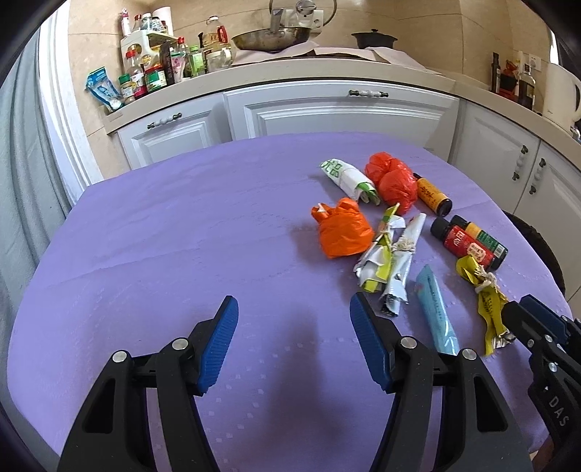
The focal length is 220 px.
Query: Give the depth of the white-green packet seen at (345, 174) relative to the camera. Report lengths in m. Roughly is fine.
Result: 0.23 m
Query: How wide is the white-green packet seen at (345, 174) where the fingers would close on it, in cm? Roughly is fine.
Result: 3 cm
